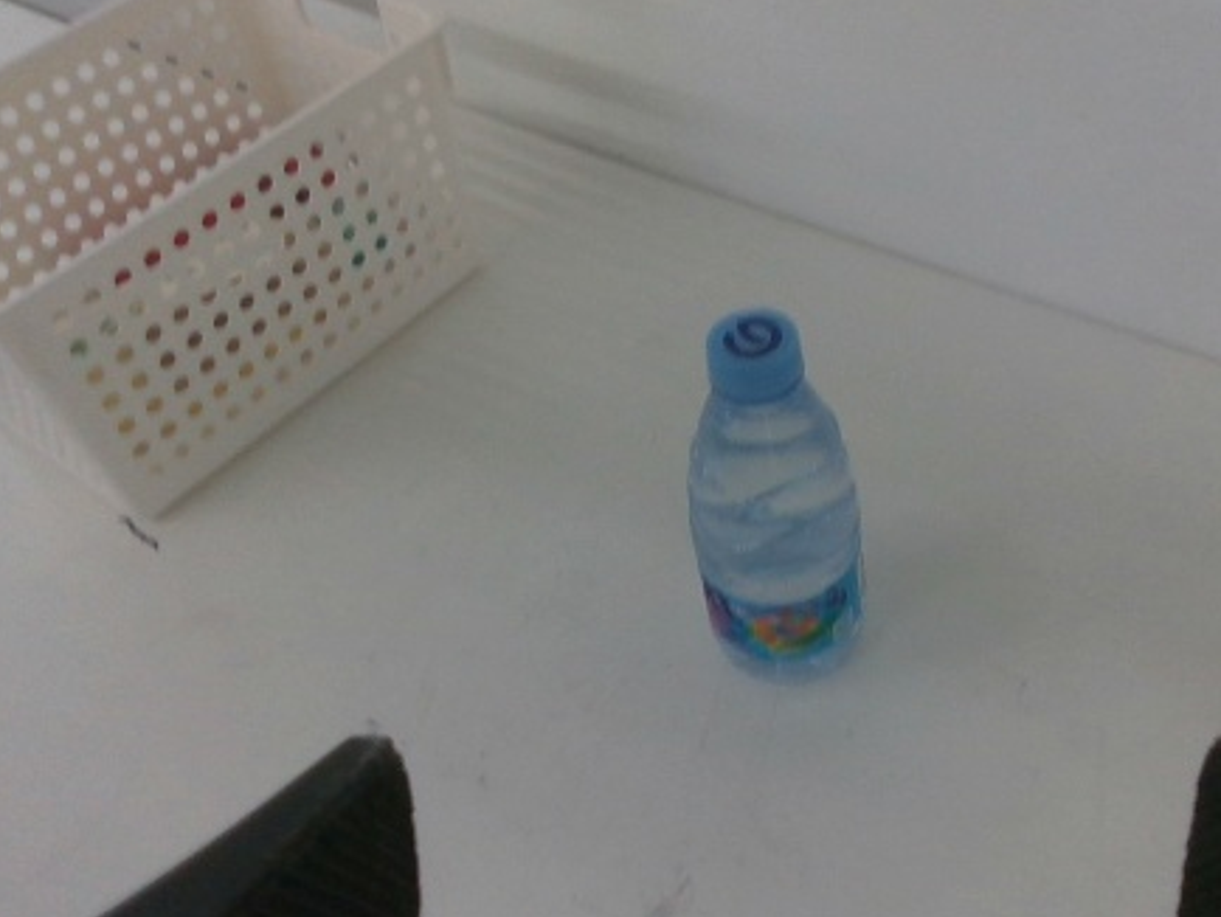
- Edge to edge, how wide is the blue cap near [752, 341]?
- roughly 3.0 centimetres
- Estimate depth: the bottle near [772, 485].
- Around 43.5 centimetres.
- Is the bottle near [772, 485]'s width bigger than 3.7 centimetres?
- Yes
